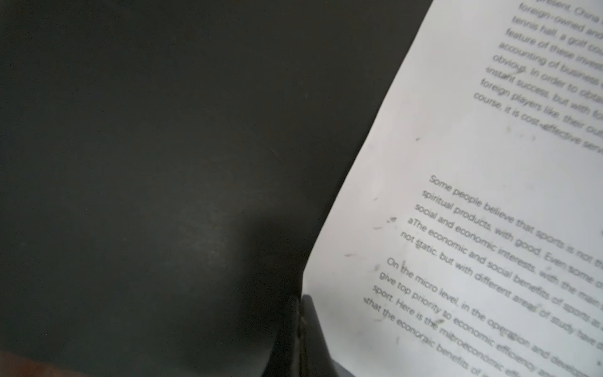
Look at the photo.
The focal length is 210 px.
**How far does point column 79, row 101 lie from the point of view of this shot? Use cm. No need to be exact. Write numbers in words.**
nine centimetres

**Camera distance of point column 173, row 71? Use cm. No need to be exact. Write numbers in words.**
nine centimetres

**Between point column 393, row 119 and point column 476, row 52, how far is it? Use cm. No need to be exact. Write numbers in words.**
five centimetres

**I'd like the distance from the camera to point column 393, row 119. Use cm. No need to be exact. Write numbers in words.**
ten centimetres

